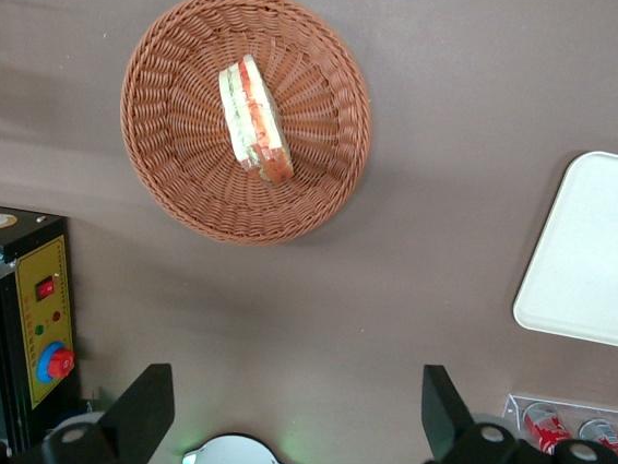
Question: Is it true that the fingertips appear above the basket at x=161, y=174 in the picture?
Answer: no

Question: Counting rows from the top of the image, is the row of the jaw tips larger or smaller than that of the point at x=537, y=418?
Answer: smaller

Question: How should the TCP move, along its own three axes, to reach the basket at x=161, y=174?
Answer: left: 20 centimetres, up: 7 centimetres and forward: 39 centimetres

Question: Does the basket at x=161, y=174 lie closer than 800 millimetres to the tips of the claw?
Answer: yes

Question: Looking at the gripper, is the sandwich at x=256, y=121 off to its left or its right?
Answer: left

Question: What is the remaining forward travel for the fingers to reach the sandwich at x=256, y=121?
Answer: about 30 centimetres

